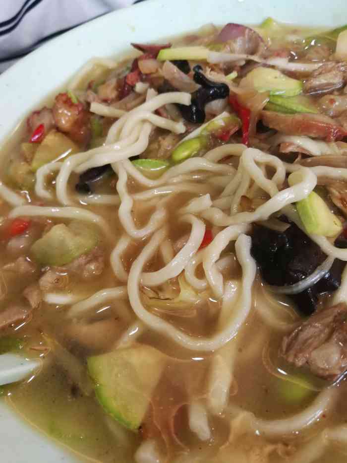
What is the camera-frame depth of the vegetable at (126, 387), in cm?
13.3
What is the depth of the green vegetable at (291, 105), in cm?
19.3
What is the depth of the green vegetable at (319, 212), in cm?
15.3
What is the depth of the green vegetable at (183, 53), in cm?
19.1
